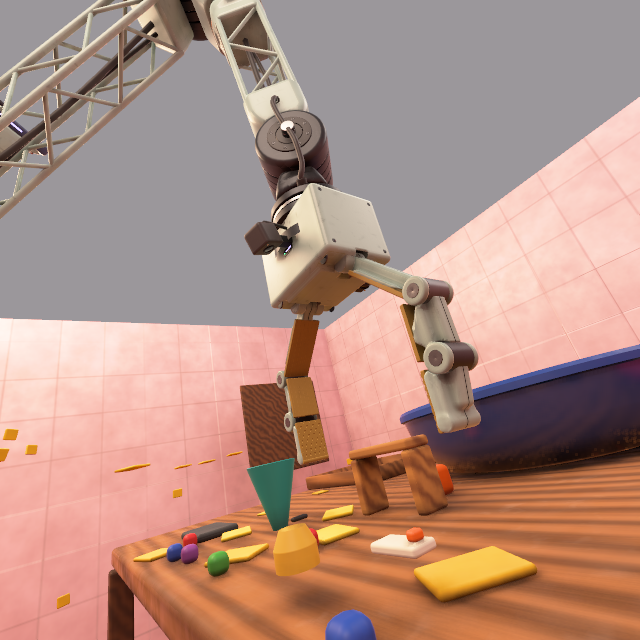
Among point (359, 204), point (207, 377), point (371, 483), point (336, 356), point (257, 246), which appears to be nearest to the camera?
point (257, 246)

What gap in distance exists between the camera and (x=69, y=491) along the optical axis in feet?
5.65

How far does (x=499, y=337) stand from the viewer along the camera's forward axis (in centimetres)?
183.1

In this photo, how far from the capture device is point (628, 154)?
4.674 feet

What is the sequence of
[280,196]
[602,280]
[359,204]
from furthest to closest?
[602,280] → [280,196] → [359,204]

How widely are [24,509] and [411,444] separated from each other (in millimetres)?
2013

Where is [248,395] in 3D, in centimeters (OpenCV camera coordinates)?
(-44.6, 47.1, 209.0)

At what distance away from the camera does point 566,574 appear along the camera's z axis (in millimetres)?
255

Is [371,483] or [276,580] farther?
[371,483]

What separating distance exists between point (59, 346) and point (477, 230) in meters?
2.55

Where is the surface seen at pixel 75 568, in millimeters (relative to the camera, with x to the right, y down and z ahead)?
(-1181, 1200, 1617)

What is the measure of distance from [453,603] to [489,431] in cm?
49.5

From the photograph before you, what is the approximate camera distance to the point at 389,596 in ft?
0.94

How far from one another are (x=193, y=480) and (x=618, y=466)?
82.32 inches

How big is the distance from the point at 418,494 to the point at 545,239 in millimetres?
1635

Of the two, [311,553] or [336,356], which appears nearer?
[311,553]

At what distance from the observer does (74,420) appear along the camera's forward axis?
1857 millimetres

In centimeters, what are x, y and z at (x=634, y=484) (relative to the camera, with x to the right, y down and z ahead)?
(41.3, 21.6, 43.9)

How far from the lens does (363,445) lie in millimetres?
2662

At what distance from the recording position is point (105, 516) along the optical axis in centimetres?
175.6

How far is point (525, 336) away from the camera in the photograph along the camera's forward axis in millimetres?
1724

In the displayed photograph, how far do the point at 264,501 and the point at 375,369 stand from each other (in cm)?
196.0

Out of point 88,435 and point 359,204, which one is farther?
point 88,435
